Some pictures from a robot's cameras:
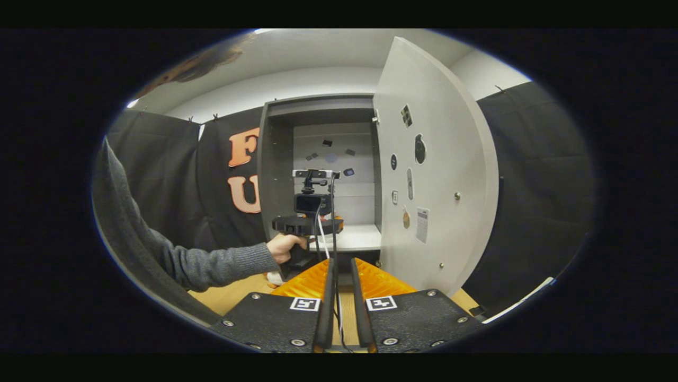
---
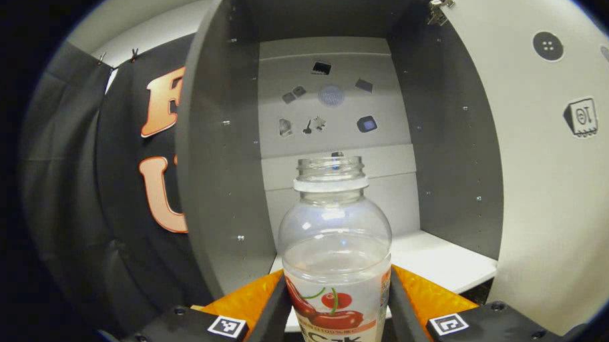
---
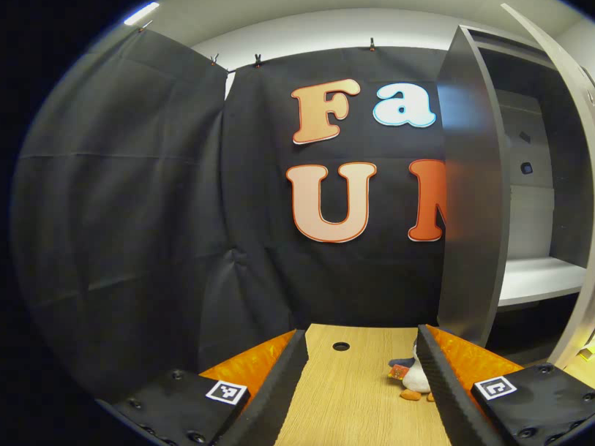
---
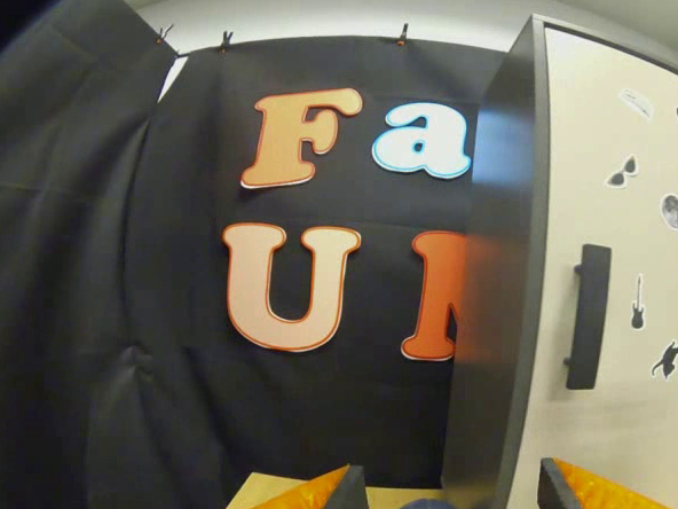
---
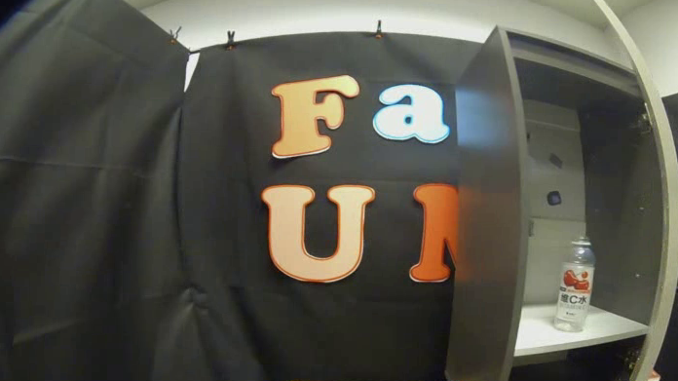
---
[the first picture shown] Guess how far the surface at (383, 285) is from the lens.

Approx. 0.089 m

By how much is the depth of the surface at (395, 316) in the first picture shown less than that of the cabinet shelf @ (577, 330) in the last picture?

0.337 m

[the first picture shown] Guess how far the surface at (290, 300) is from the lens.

Approx. 0.071 m

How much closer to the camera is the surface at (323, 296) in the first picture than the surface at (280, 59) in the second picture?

0.414 m

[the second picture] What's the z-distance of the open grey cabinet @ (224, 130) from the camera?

Approx. 0.260 m

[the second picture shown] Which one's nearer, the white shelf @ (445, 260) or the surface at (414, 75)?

The white shelf @ (445, 260)

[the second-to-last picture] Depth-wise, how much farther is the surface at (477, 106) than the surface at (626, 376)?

Approx. 0.603 m

